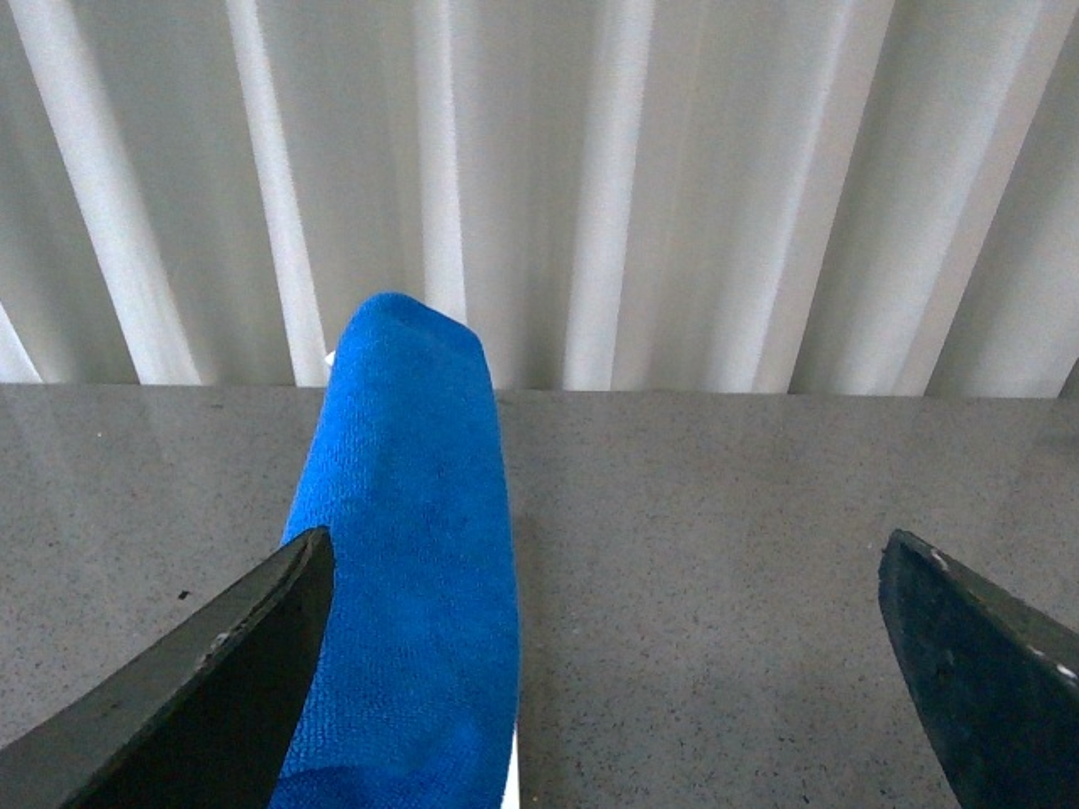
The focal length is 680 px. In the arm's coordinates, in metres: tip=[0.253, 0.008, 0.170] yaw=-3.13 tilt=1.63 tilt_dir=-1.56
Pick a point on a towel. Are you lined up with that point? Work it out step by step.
Towel: at (407, 558)
Going straight down, the gripper lands: below the picture
Offset right in the picture ≈ -0.055 m
Offset up in the picture ≈ 0.122 m
Picture right, in the arm's axes = (cos(yaw), sin(yaw)) = (cos(-3.13), sin(-3.13)) = (-1.000, -0.012)
Picture up, in the arm's axes = (-sin(yaw), cos(yaw)) = (0.012, -1.000)
Move = offset right * picture right + offset up * picture up = -0.055 * (-1.000, -0.012) + 0.122 * (0.012, -1.000) = (0.056, -0.121) m
Target = tip + move = (0.253, 0.008) + (0.056, -0.121) = (0.309, -0.113) m
Length of the move = sqrt(0.056^2 + (-0.121)^2) = 0.133 m
Lined up (within 0.02 m)? 0.133 >= 0.02, so no
